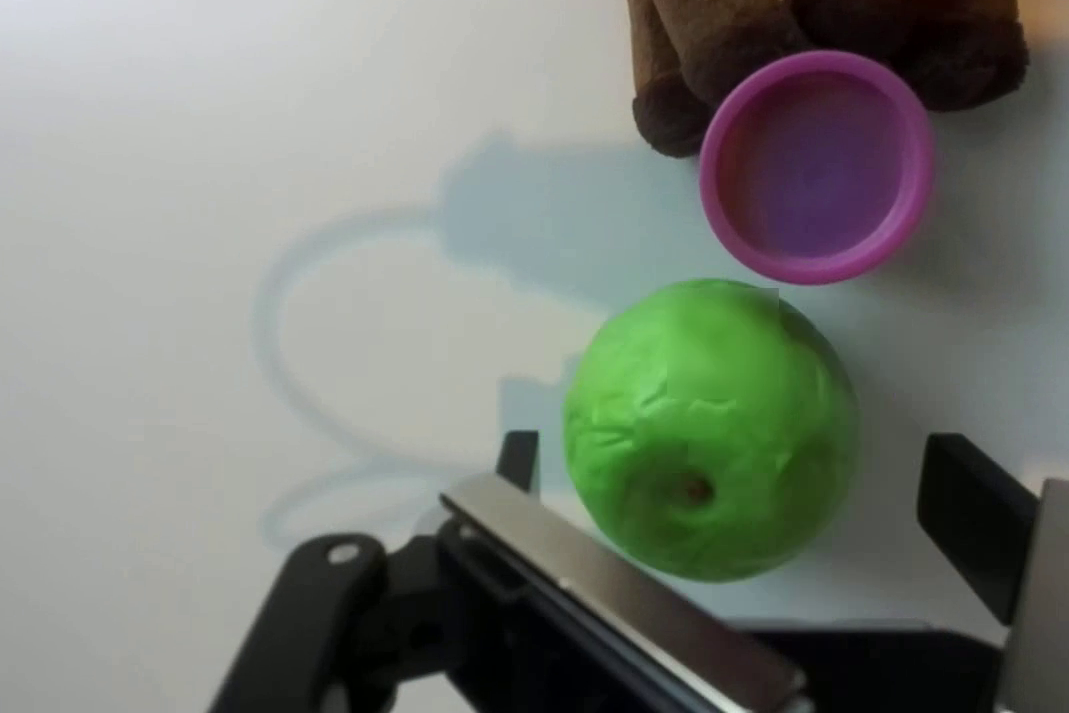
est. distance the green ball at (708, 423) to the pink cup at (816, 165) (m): 0.062
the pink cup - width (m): 0.048
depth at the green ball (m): 0.151
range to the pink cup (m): 0.161
